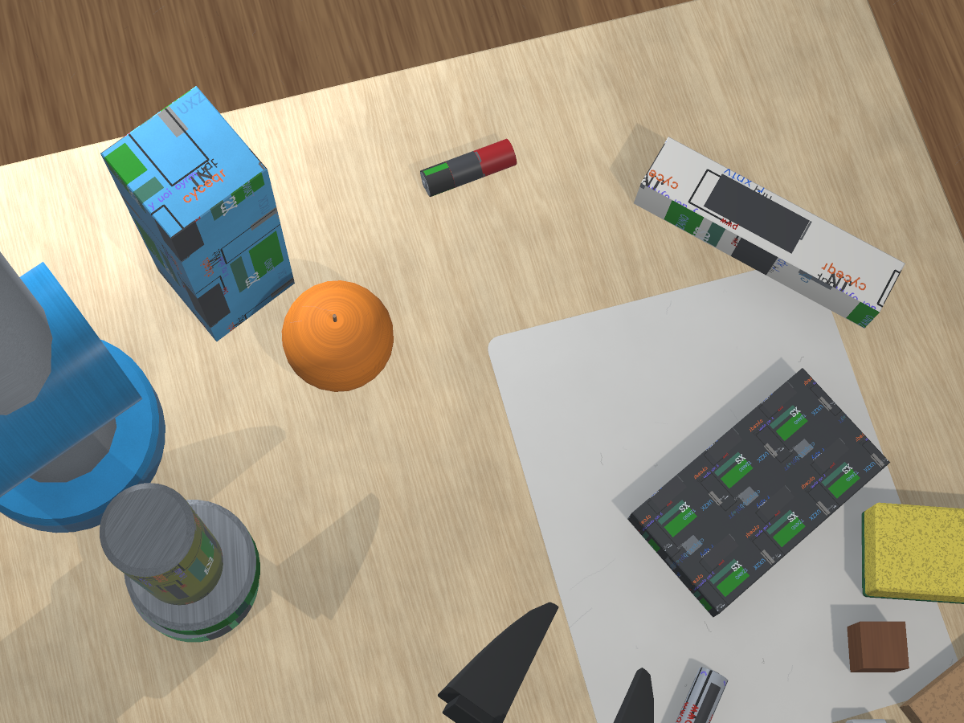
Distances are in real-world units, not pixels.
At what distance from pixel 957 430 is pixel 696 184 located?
0.26 metres

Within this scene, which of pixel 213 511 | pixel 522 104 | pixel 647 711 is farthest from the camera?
pixel 522 104

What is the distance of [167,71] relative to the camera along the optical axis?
6.193 feet

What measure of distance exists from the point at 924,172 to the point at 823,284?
0.14 metres

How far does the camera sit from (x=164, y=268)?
103.0 cm

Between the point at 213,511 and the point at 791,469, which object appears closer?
the point at 213,511

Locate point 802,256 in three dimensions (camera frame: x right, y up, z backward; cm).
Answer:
(23.0, 7.5, -106.2)

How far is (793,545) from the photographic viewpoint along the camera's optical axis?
1.02 meters

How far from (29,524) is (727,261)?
1.748ft

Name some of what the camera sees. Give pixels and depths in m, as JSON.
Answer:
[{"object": "can", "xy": [161, 544], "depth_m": 0.821}]

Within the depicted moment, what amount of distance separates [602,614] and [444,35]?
108.5 cm

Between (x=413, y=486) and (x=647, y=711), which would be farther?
(x=413, y=486)

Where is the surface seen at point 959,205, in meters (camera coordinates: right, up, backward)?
(0.607, 0.199, -1.881)

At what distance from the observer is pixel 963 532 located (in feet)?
3.33

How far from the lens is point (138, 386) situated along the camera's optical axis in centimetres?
102.0

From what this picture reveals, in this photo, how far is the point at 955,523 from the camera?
101.5cm

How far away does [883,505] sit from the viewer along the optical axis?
3.336 ft

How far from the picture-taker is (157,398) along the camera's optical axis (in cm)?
104.4
